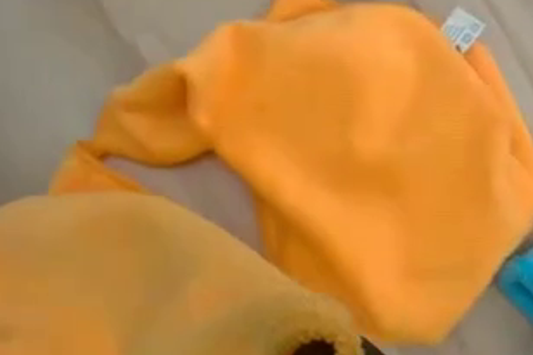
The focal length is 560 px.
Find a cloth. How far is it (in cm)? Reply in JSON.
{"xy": [360, 122], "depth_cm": 30.8}
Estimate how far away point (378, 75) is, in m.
0.305
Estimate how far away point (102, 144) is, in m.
0.337
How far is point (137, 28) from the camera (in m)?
0.343
